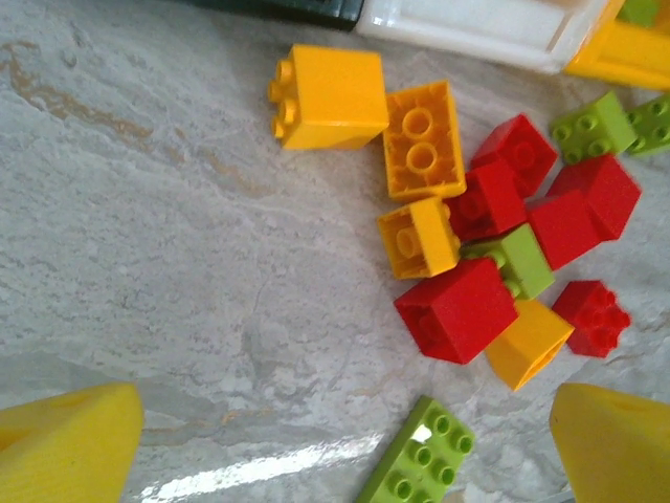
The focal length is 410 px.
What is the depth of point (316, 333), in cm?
18.2
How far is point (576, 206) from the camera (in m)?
0.208
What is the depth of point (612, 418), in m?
0.073
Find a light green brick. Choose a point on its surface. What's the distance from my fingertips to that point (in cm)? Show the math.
Where the fingertips would meet: at (345, 406), depth ≈ 9.3 cm
Light green brick: at (517, 254), depth ≈ 18.9 cm
Ahead = object depth − fingertip depth = 18.9 − 9.3 = 9.6 cm
Right of the fingertips ≈ 8.1 cm
Down from the fingertips ≈ -3.4 cm
Straight-line distance = √(ahead² + right² + down²) = √(9.6² + 8.1² + (-3.4)²) = 13.0 cm
